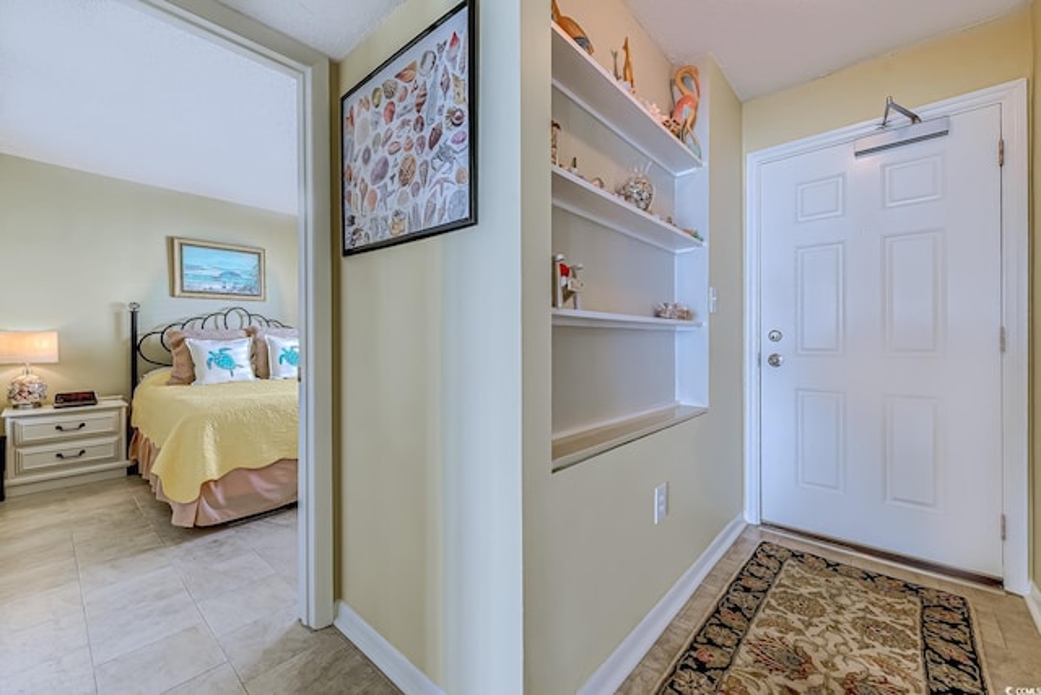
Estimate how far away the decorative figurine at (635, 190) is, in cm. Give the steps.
Edge pixels: (648, 163), (648, 212)
Actual span ~ 19.4 cm
Span in the image = 212 - 163 = 49 px
Focal length ~ 420 px
Distance = focal length * actual span / span in the image = 420 * 19.4 / 49 = 166.3 cm
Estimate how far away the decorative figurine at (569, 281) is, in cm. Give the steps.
Edge pixels: (561, 254), (558, 308)
Actual span ~ 17.2 cm
Span in the image = sqrt((561 - 558)**2 + (308 - 254)**2) = 54 px
Distance = focal length * actual span / span in the image = 420 * 17.2 / 54 = 133.8 cm
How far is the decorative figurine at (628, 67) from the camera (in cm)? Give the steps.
Edge pixels: (627, 36), (629, 87)
Actual span ~ 19.6 cm
Span in the image = sqrt((629 - 627)**2 + (87 - 36)**2) = 51 px
Distance = focal length * actual span / span in the image = 420 * 19.6 / 51 = 161.4 cm
